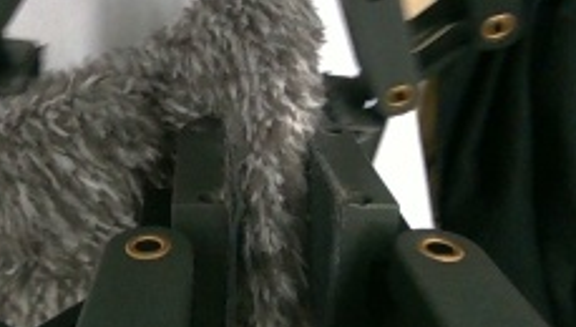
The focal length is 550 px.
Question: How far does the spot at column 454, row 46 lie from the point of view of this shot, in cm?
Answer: Looks like 12.1 centimeters.

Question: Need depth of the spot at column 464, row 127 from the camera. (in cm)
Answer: Roughly 28.1 centimeters from the viewpoint.

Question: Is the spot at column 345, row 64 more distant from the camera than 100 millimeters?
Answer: Yep

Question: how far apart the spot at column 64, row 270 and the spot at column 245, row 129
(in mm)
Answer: Close to 40 millimeters.

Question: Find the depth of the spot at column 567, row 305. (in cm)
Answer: Its depth is about 26.0 centimeters.

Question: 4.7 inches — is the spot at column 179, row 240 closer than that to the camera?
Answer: Yep

